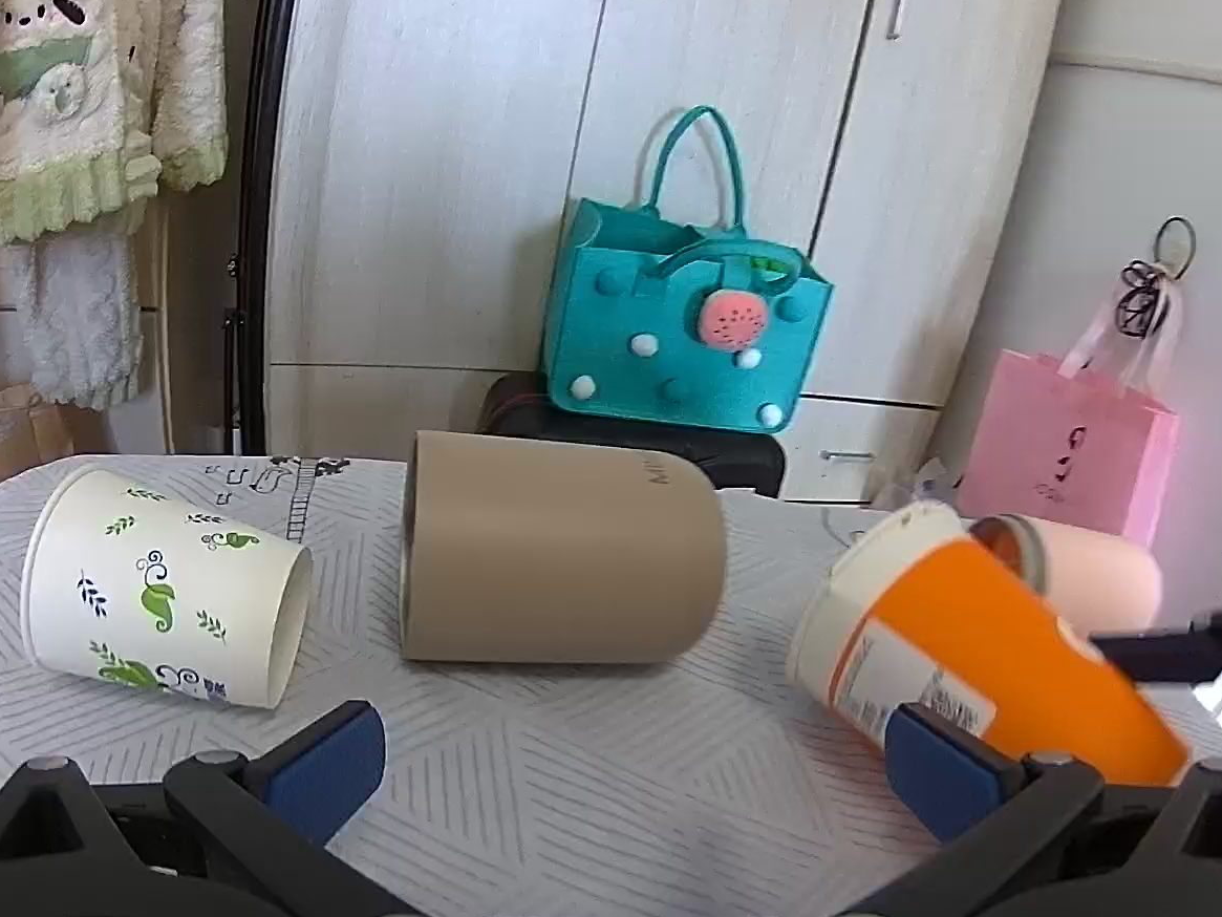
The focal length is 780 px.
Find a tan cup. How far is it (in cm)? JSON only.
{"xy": [560, 567], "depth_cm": 23.1}
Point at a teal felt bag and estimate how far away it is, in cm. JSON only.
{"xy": [686, 331], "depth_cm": 79.5}
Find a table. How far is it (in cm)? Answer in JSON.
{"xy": [576, 782], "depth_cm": 22.7}
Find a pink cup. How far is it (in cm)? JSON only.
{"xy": [1090, 567], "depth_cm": 32.1}
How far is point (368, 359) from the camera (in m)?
0.91
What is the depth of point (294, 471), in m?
0.33
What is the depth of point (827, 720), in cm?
27.4
